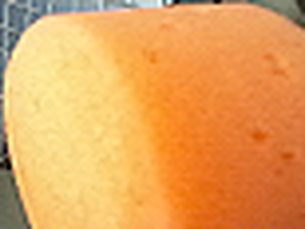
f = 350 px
> What is the distance between the camera and the point at (291, 13)?
8.7 inches
> Compute the norm of the vector from the point at (299, 13) to the point at (9, 179).
12.8 inches
> Report the depth value at the point at (299, 13).
8.6 inches
